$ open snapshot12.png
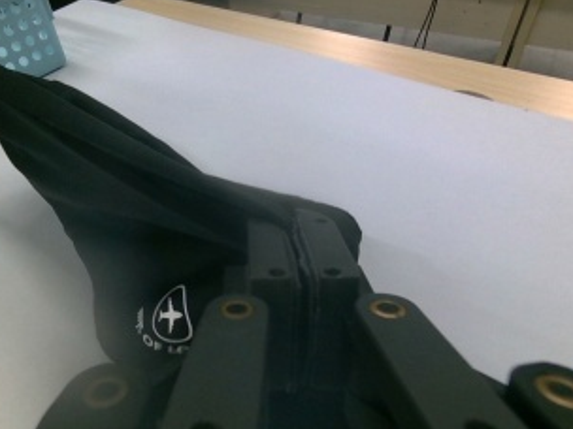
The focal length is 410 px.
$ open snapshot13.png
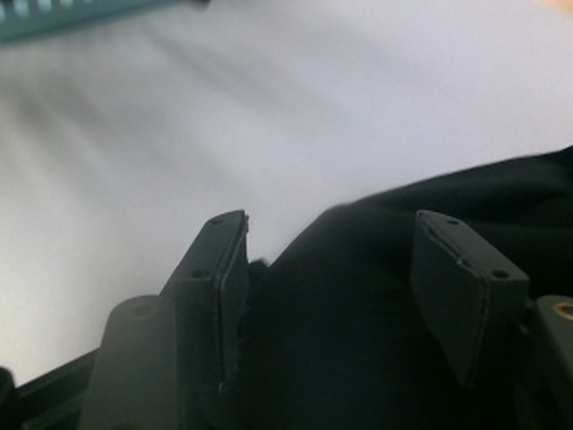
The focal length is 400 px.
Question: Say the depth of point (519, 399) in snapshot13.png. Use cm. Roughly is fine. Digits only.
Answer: 7

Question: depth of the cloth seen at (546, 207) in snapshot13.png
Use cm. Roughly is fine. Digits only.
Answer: 18

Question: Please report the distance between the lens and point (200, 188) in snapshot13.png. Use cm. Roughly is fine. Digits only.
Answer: 21

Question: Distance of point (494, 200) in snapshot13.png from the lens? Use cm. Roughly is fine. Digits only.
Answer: 18

